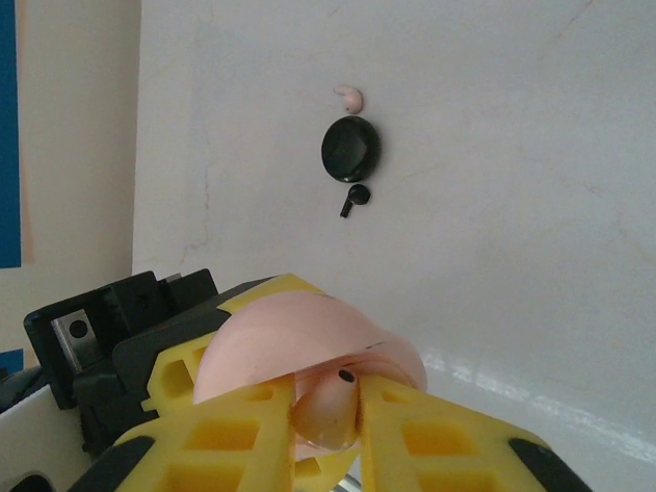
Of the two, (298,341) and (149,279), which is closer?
(298,341)

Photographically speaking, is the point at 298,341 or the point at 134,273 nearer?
the point at 298,341

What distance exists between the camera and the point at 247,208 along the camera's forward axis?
0.415 metres

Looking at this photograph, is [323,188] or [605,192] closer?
[605,192]

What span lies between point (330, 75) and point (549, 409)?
0.283m

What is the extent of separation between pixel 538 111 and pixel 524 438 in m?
0.217

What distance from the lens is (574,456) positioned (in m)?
0.227

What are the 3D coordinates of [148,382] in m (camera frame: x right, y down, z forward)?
(-0.052, 0.039, 0.117)

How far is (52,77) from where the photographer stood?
0.555 metres

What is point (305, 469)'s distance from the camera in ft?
0.377

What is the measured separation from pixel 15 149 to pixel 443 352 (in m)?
0.597

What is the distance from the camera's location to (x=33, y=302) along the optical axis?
585 mm

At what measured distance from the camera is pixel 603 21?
20.9 centimetres

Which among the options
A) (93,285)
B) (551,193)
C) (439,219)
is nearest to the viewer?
(551,193)

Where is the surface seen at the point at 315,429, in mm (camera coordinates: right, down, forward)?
(-3, 37, 83)

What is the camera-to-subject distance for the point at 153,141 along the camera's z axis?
548 mm

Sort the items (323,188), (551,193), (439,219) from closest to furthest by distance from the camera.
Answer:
(551,193) < (439,219) < (323,188)

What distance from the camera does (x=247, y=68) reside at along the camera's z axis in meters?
0.403

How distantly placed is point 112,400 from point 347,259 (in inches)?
8.97

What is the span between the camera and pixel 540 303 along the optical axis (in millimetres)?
236

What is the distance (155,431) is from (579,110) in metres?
0.245

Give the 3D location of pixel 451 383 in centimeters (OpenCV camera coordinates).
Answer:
(8.4, 9.3, 27.6)
